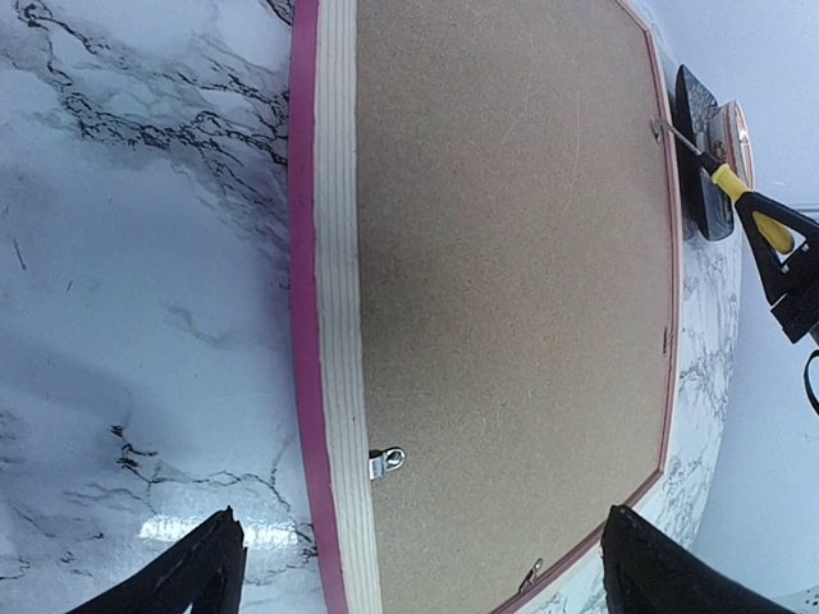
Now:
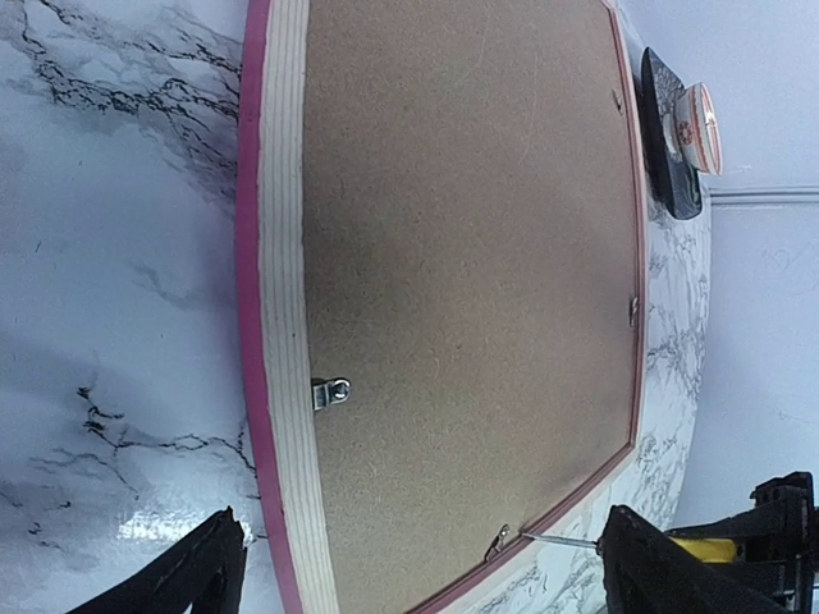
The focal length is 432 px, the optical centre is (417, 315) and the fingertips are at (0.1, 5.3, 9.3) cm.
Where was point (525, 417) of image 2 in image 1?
[562, 460]
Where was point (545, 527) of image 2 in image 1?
[576, 557]
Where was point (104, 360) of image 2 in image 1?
[137, 399]
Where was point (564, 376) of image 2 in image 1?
[600, 416]
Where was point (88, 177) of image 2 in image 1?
[118, 215]
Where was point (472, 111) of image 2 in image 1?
[519, 166]
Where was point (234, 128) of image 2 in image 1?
[269, 163]
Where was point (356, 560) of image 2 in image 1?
[403, 603]
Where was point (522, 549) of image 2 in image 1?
[554, 579]
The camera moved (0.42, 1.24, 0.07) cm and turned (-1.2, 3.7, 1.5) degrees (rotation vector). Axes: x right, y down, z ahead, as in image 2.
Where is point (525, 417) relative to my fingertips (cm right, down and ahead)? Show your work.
In image 1: (562, 460)
Lens distortion: too large to triangulate
Depth by eye ~ 21.9 cm
Right of the camera ~ 5.7 cm
Down from the camera ~ 5.4 cm
From the fingertips = (right, down, depth) - fingertips = (5.7, 5.4, 21.9) - (0.1, 5.3, 9.3) = (5.6, 0.1, 12.6) cm
Between the fingers? no
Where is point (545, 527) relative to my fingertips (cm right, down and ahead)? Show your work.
In image 1: (576, 557)
Lens distortion: too large to triangulate
Depth by eye ~ 24.0 cm
Right of the camera ~ 8.0 cm
Down from the camera ~ 13.2 cm
From the fingertips = (right, down, depth) - fingertips = (8.0, 13.2, 24.0) - (0.1, 5.3, 9.3) = (7.9, 7.9, 14.7) cm
Between the fingers? no
